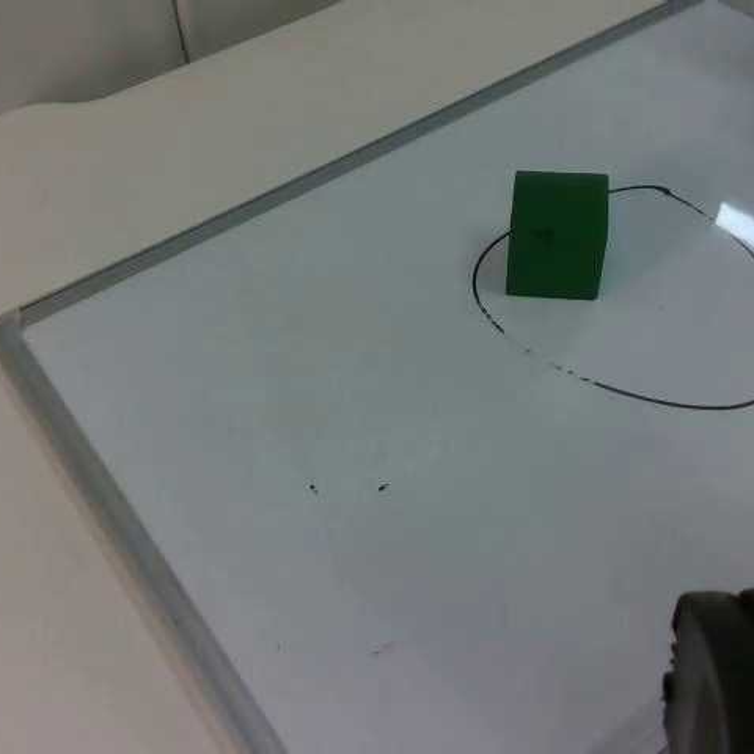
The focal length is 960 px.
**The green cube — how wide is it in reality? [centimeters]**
5.0 cm

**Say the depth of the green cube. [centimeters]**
50.4 cm

